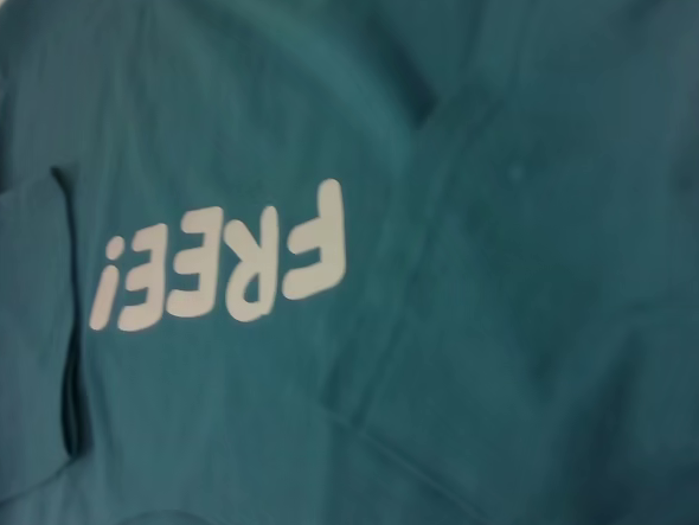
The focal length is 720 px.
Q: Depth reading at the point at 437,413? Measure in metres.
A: 0.238
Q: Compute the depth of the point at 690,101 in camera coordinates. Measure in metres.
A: 0.209
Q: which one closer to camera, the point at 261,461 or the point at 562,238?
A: point at 562,238
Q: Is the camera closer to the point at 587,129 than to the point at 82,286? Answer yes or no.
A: yes
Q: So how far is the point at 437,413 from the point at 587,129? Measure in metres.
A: 0.104
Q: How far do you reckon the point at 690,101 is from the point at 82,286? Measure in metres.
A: 0.321
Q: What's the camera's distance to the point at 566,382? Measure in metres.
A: 0.213
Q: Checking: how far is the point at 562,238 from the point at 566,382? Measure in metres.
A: 0.045
